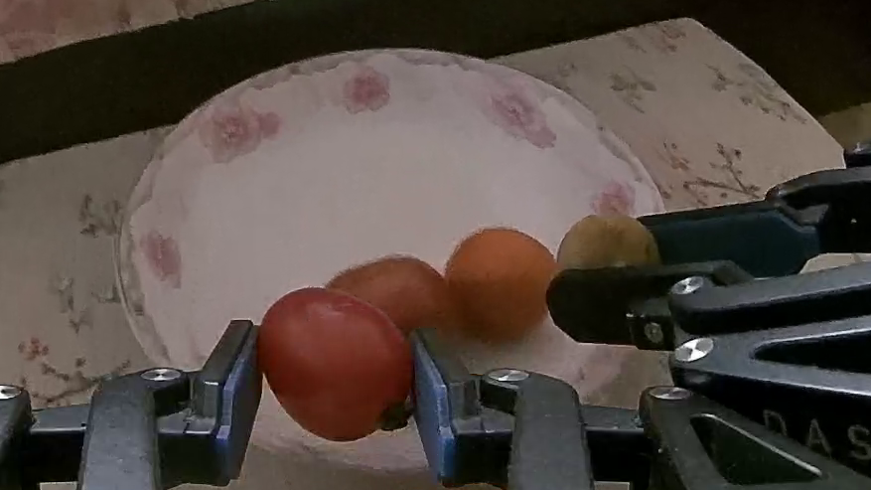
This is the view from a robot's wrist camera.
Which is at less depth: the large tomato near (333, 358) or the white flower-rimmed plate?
large tomato

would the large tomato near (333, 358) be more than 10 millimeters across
yep

